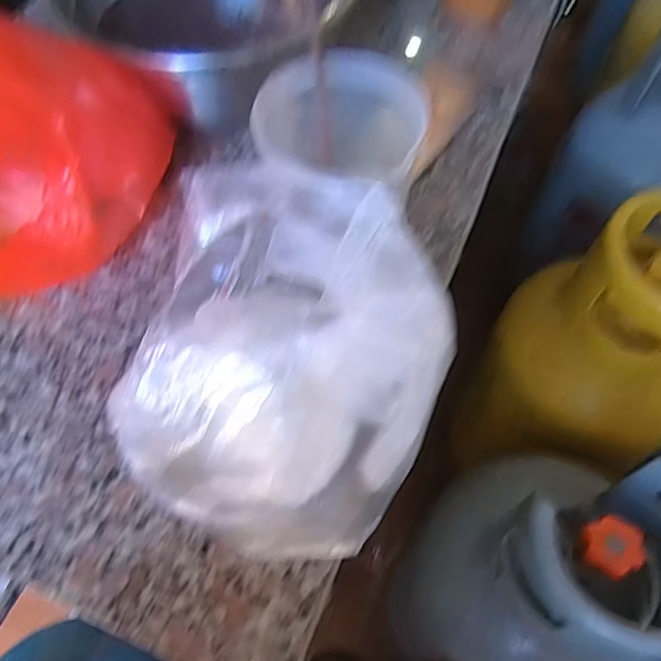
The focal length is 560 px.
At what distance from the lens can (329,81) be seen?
39.7 centimetres

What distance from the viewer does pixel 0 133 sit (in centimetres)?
37.1

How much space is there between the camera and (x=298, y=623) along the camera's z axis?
352mm

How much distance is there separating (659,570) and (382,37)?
68.2 centimetres

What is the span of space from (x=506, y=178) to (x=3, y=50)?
1.901 m

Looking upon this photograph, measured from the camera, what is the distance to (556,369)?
2.643 ft

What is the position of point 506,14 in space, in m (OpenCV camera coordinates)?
(0.199, -0.357, 0.694)

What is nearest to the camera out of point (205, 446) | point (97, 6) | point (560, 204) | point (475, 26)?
point (205, 446)

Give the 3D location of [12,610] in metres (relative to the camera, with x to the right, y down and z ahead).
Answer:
(-0.645, 0.569, 1.054)

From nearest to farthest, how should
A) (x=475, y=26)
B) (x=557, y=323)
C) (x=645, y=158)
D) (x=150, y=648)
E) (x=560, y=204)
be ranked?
(x=150, y=648) → (x=475, y=26) → (x=557, y=323) → (x=645, y=158) → (x=560, y=204)

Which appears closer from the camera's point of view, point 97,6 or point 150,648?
point 150,648

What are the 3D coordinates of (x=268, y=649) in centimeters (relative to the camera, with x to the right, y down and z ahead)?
(-4.0, 20.5, 33.9)

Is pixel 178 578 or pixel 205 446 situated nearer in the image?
pixel 205 446

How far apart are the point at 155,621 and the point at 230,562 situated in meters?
0.061

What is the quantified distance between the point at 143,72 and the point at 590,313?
0.576 meters

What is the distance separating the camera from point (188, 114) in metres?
0.560

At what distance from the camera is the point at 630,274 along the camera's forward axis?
0.684 meters

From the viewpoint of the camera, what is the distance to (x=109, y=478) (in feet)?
1.305

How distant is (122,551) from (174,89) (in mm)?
412

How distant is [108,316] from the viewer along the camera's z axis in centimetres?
48.2

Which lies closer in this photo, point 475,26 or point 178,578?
point 178,578

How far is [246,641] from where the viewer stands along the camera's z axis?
340 millimetres

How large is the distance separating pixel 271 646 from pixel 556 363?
60.0 cm
